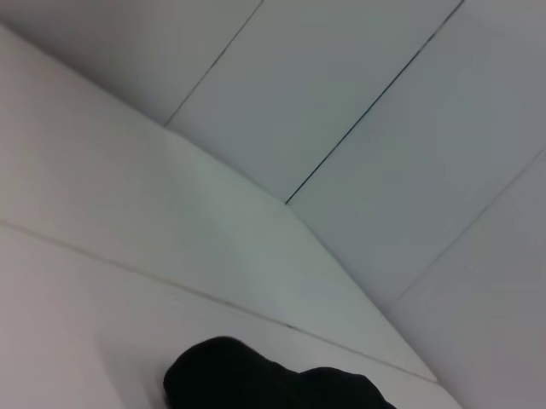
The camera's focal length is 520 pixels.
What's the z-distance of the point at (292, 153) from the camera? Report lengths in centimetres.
Approximately 116.7 cm.
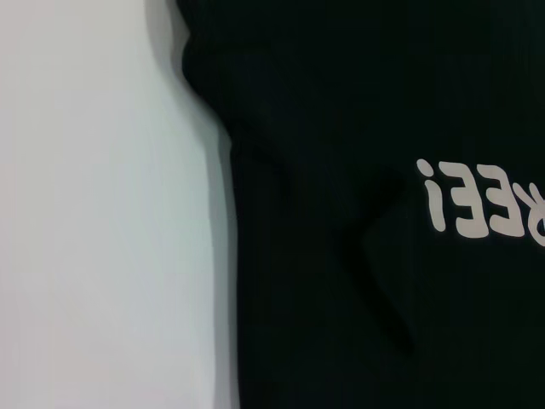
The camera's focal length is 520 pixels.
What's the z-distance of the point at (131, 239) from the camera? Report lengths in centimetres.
Approximately 21.1 cm.
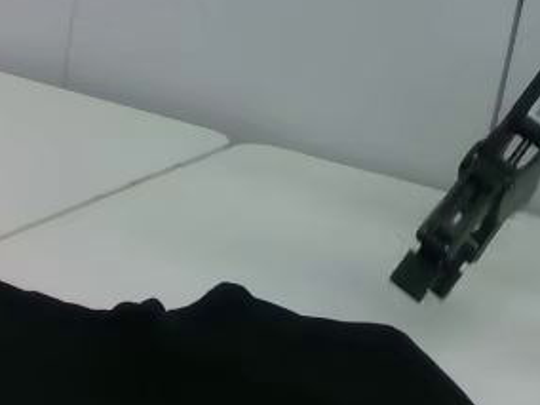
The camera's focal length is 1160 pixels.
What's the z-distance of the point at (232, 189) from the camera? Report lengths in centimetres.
Approximately 78.3 cm.
